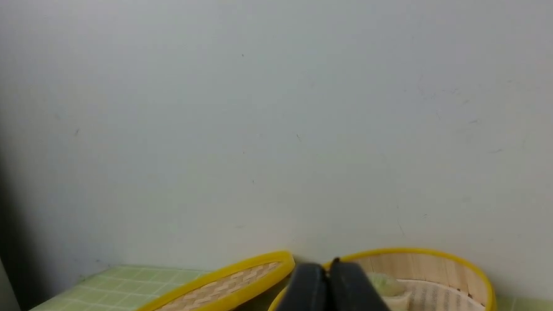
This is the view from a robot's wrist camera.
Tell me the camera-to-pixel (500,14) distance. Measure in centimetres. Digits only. 60.4
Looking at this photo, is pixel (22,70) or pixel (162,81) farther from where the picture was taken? pixel (22,70)
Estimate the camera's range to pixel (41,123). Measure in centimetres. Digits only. 112.4
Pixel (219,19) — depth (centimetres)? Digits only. 81.2
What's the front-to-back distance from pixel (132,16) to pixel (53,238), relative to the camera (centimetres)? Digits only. 34.3
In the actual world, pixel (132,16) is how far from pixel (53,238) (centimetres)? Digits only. 58.2
